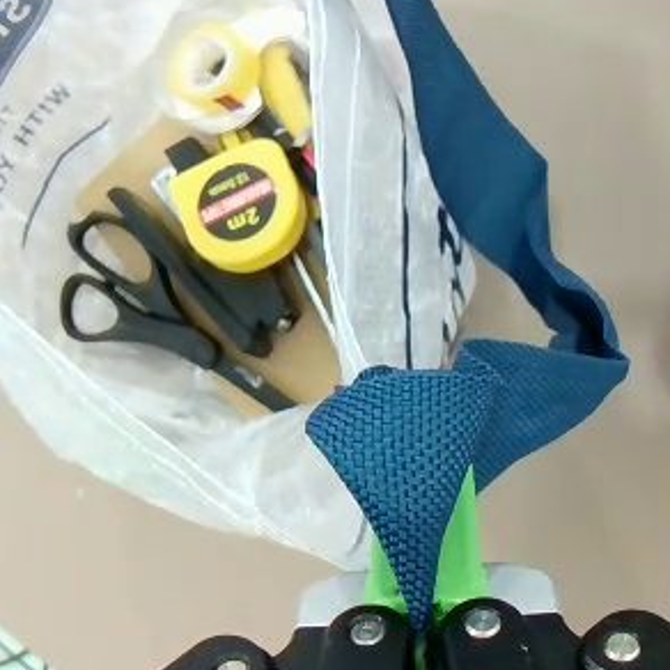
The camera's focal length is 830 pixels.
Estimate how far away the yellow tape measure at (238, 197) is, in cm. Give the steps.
Actual size ≈ 6.2 cm
Opposite edges: (236, 144), (241, 272)
Apparent size = √((241 − 236)² + (272 − 144)²) = 128 px
Distance from the camera = focal length × actual size / apparent size = 830 × 6.2 / 128 = 40.2 cm
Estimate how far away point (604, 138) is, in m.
0.414
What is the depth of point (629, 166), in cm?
41.0
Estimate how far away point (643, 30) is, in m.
0.416
